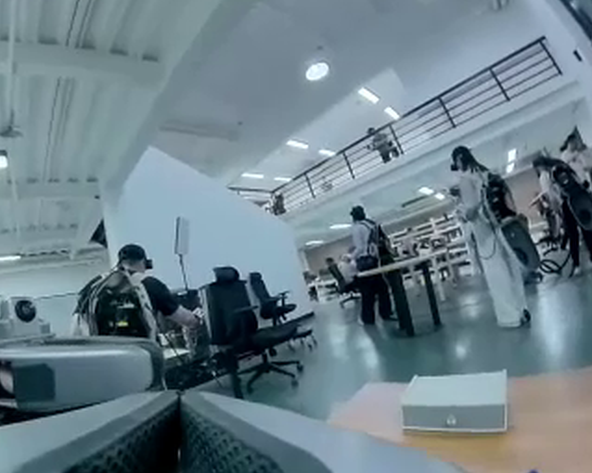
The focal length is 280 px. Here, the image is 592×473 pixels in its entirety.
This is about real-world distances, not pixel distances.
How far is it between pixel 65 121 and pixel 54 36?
891mm

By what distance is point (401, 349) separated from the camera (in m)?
2.529

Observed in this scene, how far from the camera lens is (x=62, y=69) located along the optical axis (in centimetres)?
119.0

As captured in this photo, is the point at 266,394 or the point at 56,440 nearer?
the point at 56,440

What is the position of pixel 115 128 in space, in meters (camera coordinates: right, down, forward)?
(-1.598, -1.071, 2.184)

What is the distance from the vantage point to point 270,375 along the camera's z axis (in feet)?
8.137

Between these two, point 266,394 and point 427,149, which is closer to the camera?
point 266,394

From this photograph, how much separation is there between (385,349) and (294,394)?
104.9cm

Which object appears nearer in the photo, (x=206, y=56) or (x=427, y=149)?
(x=206, y=56)

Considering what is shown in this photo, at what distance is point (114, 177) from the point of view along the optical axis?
2.531 meters

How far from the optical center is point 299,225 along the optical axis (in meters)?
5.460

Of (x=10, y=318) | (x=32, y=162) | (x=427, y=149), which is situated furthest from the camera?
(x=427, y=149)

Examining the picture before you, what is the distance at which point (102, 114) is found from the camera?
1.935m

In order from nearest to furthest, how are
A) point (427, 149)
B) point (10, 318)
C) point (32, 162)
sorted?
point (10, 318)
point (32, 162)
point (427, 149)

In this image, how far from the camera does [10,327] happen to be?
0.118 m

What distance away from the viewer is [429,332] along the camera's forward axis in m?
2.770

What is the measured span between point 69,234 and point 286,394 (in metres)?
3.842

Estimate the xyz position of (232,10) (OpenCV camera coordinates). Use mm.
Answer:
(-251, -1281, 1358)

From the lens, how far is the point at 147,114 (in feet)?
6.195

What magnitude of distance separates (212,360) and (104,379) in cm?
159.3

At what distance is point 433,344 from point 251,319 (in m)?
1.633

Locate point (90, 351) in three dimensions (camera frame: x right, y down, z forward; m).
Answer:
(-0.093, 0.055, 0.100)

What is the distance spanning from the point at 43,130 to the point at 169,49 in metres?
1.356
